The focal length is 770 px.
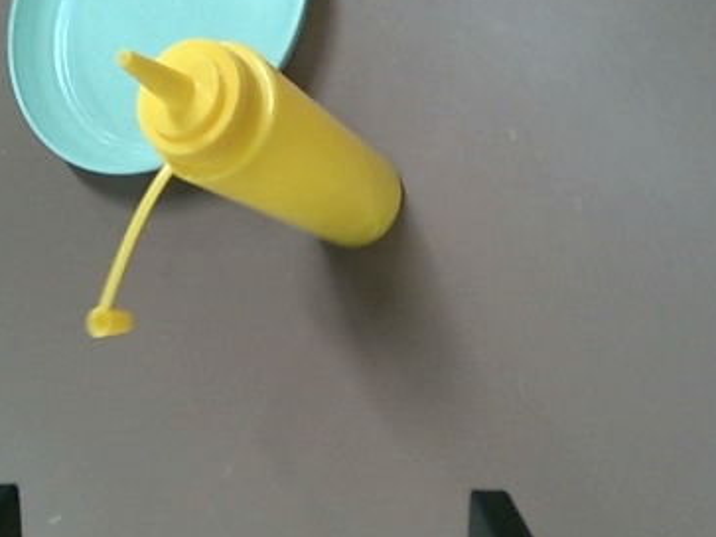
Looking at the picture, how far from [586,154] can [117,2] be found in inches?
10.99

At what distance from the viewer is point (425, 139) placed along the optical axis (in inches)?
14.05

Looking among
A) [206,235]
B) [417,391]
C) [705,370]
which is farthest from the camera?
[206,235]

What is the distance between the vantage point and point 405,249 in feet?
1.160

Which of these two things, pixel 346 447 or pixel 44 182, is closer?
pixel 346 447

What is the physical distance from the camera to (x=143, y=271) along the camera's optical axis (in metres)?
0.407

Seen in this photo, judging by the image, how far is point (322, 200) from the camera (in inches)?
11.38

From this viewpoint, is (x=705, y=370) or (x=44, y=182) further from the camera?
(x=44, y=182)

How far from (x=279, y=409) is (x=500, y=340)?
0.110 metres

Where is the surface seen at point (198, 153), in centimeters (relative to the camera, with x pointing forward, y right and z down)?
(22.6, -4.8, -3.5)

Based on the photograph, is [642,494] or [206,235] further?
[206,235]

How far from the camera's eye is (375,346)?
35.3 centimetres

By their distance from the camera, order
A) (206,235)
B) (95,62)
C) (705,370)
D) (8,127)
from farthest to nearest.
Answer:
(8,127) → (95,62) → (206,235) → (705,370)

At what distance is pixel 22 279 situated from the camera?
1.435 ft

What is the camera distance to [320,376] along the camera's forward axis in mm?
361

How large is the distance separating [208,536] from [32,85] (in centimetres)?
27.0

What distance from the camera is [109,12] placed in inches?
16.97

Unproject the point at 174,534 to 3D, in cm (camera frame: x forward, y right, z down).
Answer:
(37.9, -9.1, 13.2)

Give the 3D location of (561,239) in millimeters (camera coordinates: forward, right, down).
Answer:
(329, 85, -12)

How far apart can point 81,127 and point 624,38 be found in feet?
0.938

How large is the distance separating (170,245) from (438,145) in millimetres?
152

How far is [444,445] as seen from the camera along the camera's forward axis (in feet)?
1.098
